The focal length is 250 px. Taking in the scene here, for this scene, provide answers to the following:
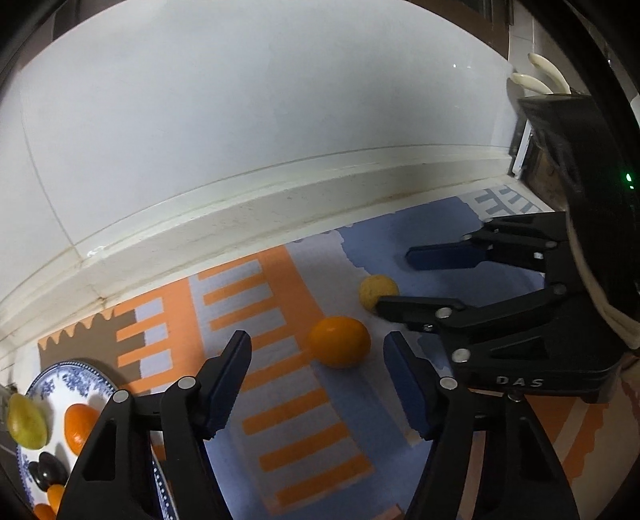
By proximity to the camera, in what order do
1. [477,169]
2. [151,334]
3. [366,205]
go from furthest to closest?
[477,169] → [366,205] → [151,334]

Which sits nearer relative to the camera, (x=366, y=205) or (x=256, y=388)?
(x=256, y=388)

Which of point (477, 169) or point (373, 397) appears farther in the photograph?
point (477, 169)

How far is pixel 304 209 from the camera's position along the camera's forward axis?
0.762 ft

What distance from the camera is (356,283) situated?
0.189 metres

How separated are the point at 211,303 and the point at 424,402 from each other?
15.9 centimetres

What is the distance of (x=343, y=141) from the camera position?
217 mm

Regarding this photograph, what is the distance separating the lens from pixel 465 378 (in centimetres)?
7.7

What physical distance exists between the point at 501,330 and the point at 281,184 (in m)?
0.200

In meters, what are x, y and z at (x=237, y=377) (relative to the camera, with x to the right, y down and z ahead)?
(-0.034, 0.045, 0.095)

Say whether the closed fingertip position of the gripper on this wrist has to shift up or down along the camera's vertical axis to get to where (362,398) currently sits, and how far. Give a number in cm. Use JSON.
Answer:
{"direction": "down", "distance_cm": 3.9}

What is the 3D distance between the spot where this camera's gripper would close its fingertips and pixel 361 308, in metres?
0.054

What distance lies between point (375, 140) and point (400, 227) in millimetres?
98

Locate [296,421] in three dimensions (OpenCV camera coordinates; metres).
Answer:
(-0.012, 0.084, 0.119)

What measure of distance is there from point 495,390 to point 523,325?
0.032 meters

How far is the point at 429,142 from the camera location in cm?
26.4

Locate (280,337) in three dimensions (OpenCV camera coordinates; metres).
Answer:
(-0.024, 0.043, 0.158)

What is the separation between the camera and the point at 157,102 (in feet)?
0.384

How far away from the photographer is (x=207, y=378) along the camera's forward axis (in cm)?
7.8

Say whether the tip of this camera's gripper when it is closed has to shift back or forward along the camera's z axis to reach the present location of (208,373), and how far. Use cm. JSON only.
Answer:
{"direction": "back", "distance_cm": 4.9}

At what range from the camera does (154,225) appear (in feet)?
0.580

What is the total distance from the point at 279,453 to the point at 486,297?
0.195 meters

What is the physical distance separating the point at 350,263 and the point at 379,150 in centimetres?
13.9

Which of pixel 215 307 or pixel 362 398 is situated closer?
pixel 362 398

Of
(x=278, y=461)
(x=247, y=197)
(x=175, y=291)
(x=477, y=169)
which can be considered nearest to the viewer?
(x=278, y=461)

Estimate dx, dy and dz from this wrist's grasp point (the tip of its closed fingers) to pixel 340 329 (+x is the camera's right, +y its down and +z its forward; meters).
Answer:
(0.013, -0.003, 0.003)

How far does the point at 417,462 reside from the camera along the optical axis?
3.83 inches
